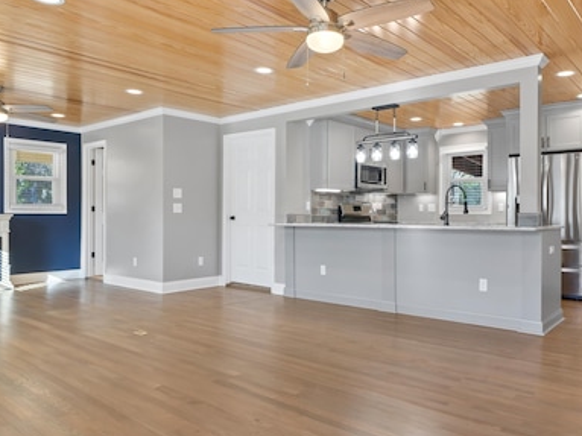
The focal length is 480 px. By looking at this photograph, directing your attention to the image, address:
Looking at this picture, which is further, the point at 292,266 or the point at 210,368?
the point at 292,266

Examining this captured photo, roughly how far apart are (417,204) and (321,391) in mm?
5682

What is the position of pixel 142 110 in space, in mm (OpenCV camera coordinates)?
(-2025, -1488, 6741)

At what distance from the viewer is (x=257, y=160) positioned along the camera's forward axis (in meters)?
6.72

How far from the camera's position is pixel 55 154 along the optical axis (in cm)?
800

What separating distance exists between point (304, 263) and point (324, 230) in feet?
1.76

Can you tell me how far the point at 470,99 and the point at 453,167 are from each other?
2.45 meters

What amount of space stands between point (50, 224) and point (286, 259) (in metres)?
4.17

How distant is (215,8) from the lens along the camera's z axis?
3.32 m

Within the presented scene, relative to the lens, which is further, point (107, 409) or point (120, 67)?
point (120, 67)

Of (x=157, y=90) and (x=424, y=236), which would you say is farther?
(x=157, y=90)

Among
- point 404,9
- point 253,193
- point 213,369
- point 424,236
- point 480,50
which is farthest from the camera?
point 253,193

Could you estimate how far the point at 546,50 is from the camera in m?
3.90

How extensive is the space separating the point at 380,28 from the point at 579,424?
9.41 feet

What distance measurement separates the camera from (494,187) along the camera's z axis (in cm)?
650

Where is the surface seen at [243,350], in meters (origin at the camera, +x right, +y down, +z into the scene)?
(-0.36, 1.03, 3.79)

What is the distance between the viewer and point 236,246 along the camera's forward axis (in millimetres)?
7055

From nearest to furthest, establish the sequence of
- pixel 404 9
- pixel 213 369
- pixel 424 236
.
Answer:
pixel 404 9 < pixel 213 369 < pixel 424 236

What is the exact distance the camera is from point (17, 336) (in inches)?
171

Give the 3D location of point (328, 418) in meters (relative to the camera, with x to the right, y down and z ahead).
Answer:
(0.21, 1.05, 2.51)

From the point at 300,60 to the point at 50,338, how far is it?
313 centimetres

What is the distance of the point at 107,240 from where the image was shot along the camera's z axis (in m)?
7.64

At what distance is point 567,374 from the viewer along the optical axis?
9.94ft
